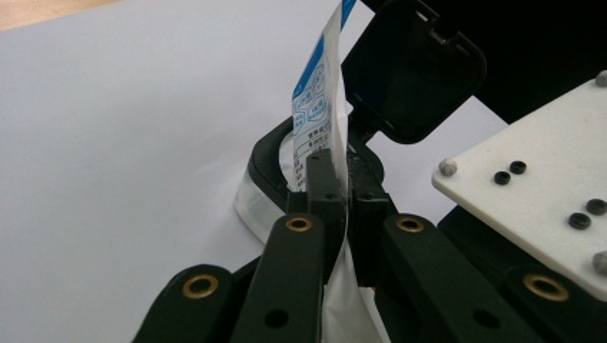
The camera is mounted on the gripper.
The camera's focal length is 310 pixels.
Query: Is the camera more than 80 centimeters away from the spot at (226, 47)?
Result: no
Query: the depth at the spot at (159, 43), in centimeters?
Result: 30 centimeters
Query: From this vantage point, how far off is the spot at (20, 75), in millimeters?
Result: 243 millimeters
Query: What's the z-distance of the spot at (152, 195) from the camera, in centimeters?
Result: 23 centimeters
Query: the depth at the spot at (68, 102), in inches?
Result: 10 inches
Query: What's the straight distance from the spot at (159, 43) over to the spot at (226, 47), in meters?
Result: 0.07 meters
